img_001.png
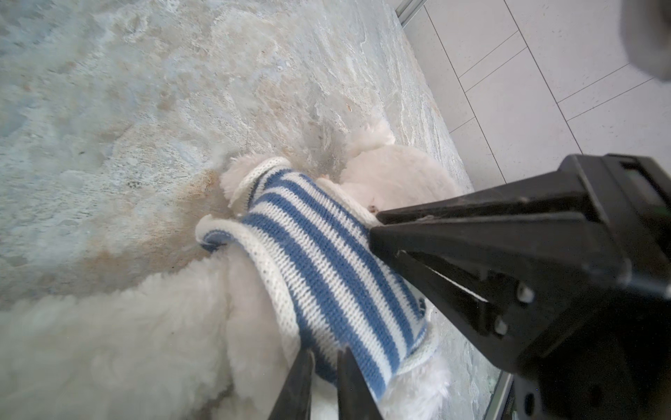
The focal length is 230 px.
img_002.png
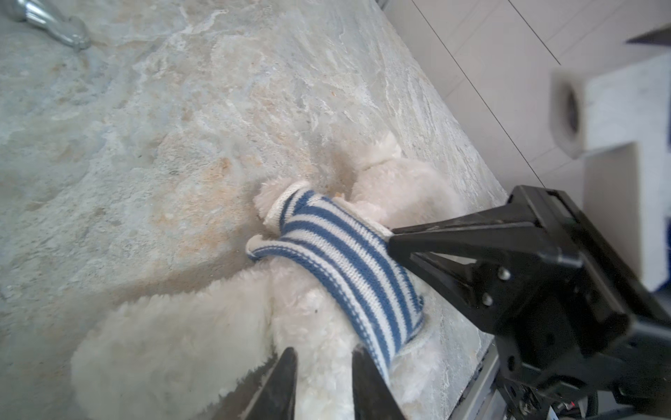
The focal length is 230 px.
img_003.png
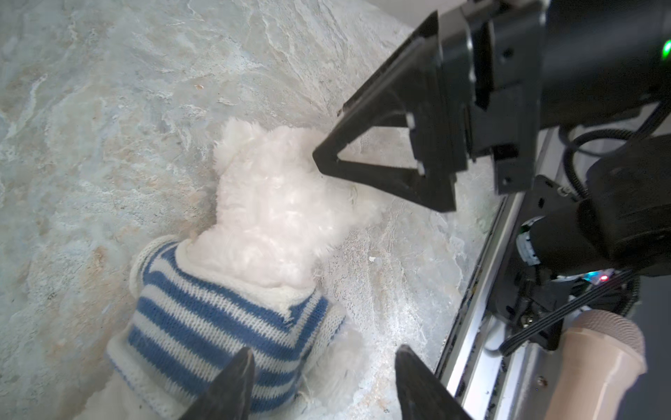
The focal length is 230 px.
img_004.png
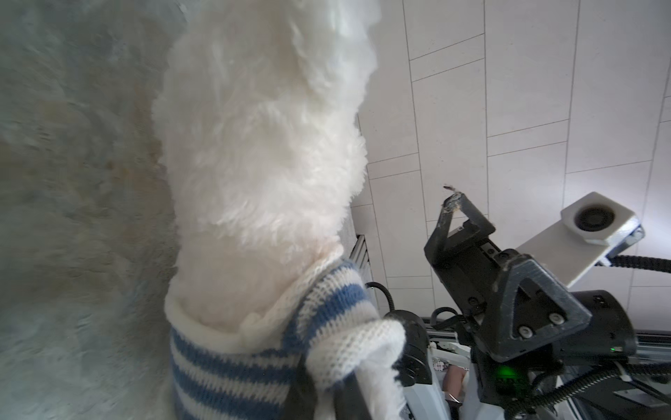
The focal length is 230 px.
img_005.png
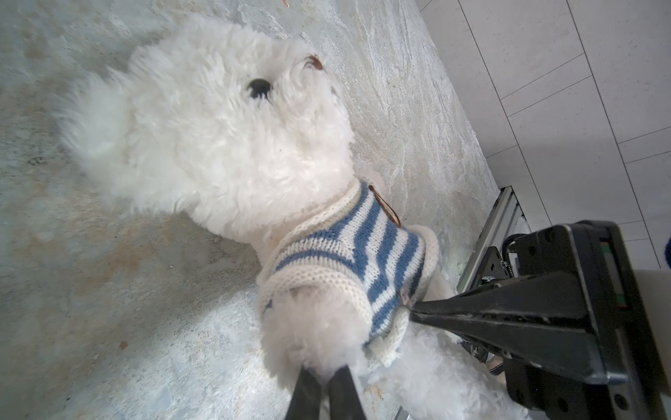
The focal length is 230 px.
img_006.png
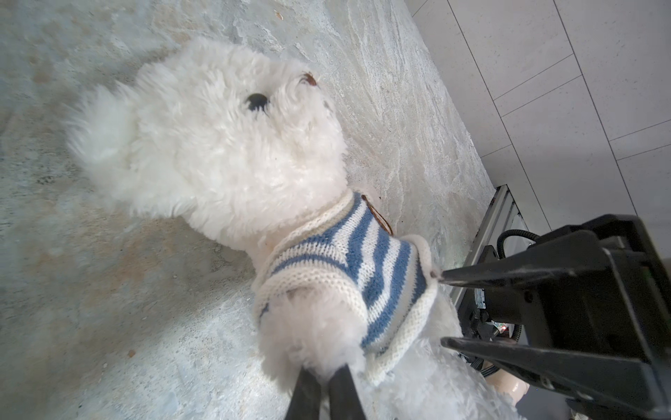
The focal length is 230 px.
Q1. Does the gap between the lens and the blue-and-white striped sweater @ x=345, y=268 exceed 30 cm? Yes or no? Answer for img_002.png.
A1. No

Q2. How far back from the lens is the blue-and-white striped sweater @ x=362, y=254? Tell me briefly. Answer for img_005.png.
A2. About 12.0 cm from the camera.

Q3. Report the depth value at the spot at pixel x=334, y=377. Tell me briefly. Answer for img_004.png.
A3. It's about 6.8 cm away.

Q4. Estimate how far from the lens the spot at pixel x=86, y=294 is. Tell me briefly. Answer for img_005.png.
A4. The depth is 13.2 cm.

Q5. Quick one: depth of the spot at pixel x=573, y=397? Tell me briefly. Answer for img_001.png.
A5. Looks like 7.8 cm.

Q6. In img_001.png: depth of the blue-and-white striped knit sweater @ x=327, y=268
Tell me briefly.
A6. Estimated at 10.7 cm.

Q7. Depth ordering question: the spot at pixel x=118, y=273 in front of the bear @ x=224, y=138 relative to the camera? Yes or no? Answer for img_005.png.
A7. No

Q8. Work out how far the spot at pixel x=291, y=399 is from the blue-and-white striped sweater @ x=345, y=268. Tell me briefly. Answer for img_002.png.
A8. approx 8.3 cm

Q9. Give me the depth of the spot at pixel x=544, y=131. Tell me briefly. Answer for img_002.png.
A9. 49.0 cm.

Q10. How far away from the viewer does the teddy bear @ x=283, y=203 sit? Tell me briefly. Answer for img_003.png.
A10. The camera is 16.0 cm from the teddy bear @ x=283, y=203.

